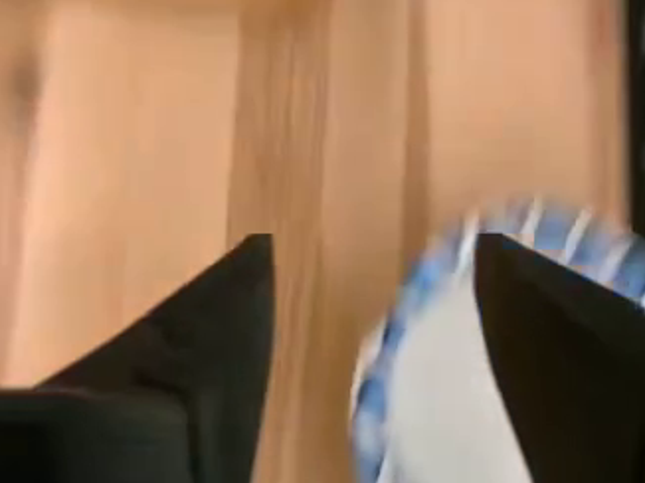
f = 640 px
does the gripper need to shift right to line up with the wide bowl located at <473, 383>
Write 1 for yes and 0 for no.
1
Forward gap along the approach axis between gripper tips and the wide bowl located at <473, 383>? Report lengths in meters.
~0.147 meters
